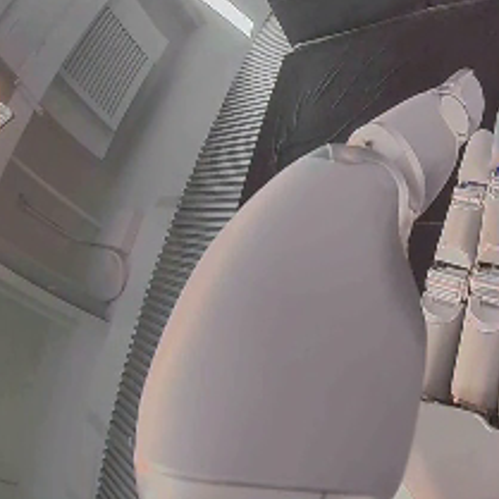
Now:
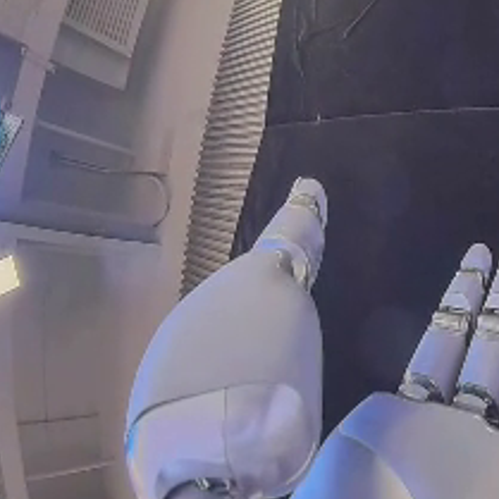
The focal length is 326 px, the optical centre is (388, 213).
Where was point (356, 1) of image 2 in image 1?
[333, 121]
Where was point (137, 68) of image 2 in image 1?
[118, 145]
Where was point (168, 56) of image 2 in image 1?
[150, 141]
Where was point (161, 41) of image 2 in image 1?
[146, 125]
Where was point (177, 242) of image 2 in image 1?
[128, 321]
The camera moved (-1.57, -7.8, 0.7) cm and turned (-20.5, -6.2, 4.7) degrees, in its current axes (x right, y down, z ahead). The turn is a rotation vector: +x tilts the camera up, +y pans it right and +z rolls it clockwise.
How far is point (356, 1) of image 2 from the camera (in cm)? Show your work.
In image 1: (333, 121)
Lens distortion: too large to triangulate
Depth by eye ≈ 98.9 cm
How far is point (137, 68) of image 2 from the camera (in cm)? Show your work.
In image 1: (118, 145)
Lens distortion: too large to triangulate
Depth by eye ≈ 143.9 cm
